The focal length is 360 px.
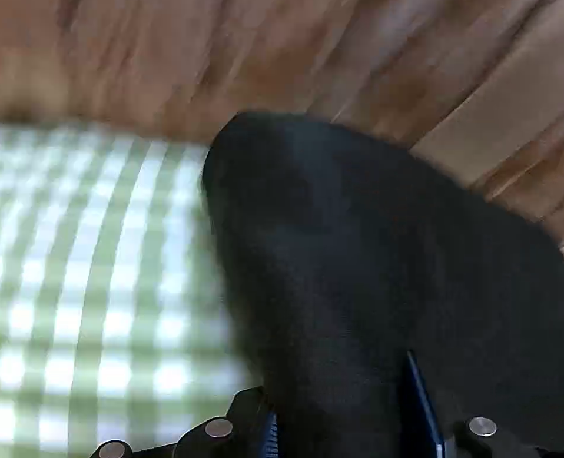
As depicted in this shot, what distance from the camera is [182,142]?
0.293 m

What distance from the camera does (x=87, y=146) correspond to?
25.2 centimetres

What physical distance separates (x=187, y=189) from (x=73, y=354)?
13.9 cm

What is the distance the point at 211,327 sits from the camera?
187mm

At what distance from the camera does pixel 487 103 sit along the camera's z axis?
0.272 metres

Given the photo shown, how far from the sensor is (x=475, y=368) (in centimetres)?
15.0

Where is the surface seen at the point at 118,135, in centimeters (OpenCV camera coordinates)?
(-13.7, -7.8, 27.3)

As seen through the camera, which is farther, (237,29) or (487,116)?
(487,116)

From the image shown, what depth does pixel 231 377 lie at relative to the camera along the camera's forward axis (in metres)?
0.170

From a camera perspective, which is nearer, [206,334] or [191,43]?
[206,334]

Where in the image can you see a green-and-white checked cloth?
(26, 290)

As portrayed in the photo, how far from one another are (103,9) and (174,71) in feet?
0.256

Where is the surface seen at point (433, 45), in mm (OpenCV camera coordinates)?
(109, -147, 241)

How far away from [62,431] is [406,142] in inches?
13.88

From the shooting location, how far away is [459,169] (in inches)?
13.80

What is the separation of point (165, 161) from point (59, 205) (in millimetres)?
90

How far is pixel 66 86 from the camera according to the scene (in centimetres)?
25.0

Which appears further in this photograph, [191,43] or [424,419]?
[191,43]
